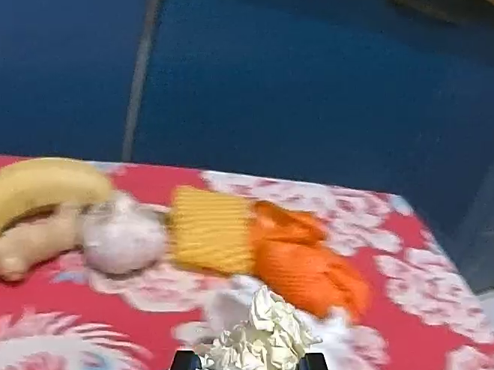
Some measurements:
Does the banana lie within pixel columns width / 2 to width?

no

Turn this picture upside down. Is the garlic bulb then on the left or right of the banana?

left

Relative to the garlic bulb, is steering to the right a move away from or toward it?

away from

